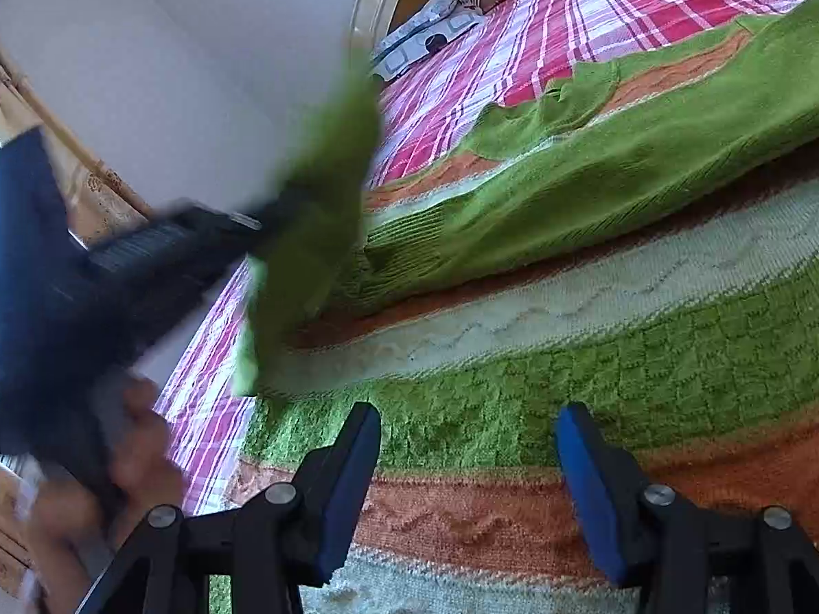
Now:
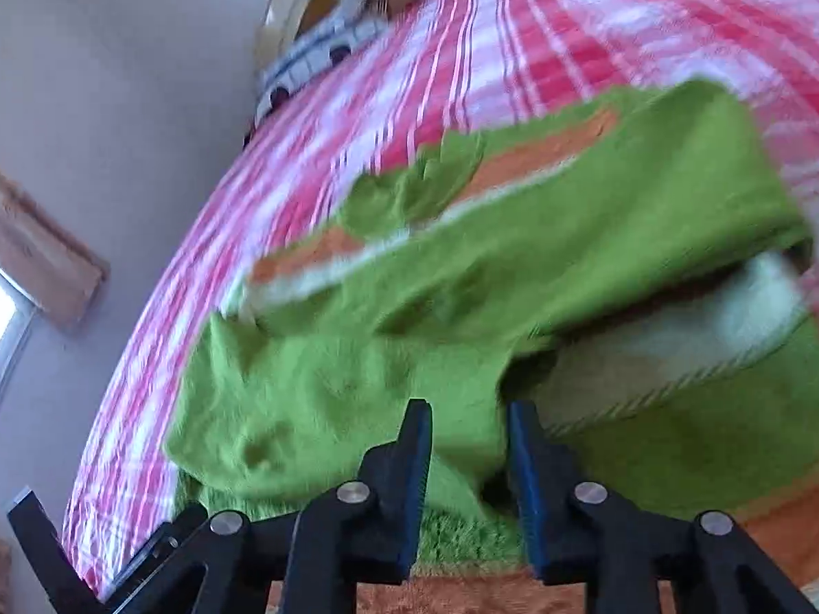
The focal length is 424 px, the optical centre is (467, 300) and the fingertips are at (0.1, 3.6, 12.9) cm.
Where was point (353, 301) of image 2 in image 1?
[494, 201]
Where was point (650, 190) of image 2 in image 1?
[798, 73]
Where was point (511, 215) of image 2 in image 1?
[666, 109]
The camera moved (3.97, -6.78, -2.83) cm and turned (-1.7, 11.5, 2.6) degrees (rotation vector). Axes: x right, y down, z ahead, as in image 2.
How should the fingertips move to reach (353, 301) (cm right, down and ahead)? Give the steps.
Same point in image 1: (494, 201)
Lens distortion: small
Corrected for the turn = (494, 201) rotated by (1.7, -11.5, -2.6) degrees = (403, 188)
Shift in y = 188 − 301 = -113 px
Pixels from centre = 188 − 300 = -112 px
Depth = (focal length × move down − pixels from centre × move ahead) / shift = (424 × (-6.78) − (-112) × (-2.83)) / (-113) = (-2874.72 − 316.96) / (-113) = -3191.68 / (-113) = 28.2 cm
Right of the camera = (x − centre x) × depth / focal length = (353 − 467) × 28.2 / 424 = -7.6 cm
Down from the camera = (y − centre y) × depth / focal length = (301 − 300) × 28.2 / 424 = 0.1 cm
From the fingertips = (right, down, depth) − fingertips = (-7.6, 0.1, 28.2) − (0.1, 3.6, 12.9) = (-7.7, -3.5, 15.3) cm
Between the fingers? no
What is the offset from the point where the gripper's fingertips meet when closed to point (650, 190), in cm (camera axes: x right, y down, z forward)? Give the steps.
Same point in image 1: (798, 73)
Lens distortion: too large to triangulate
Estimated depth ≈ 18.9 cm
Right of the camera ≈ 9.0 cm
Down from the camera ≈ -5.4 cm
From the fingertips = (right, down, depth) − fingertips = (9.0, -5.4, 18.9) − (0.1, 3.6, 12.9) = (8.9, -9.0, 6.0) cm
Between the fingers? no
